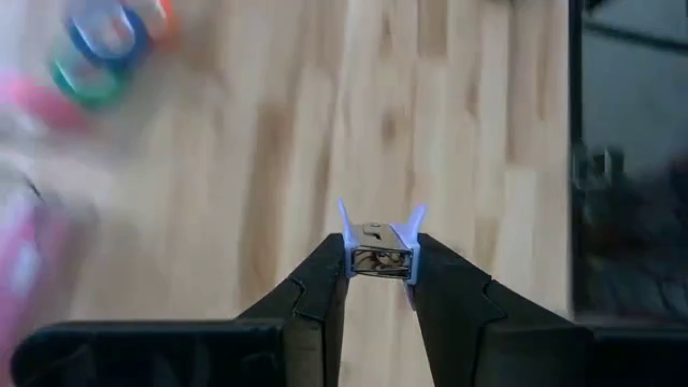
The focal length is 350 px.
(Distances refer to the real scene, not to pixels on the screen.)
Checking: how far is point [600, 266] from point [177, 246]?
approx. 50.1 cm
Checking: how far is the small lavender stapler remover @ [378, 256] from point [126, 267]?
approx. 33.3 cm
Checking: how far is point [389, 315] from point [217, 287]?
approx. 18.4 cm
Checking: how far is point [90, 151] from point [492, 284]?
approx. 39.7 cm
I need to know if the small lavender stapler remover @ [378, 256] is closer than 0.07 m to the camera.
no
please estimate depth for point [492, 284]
approx. 7.3 cm
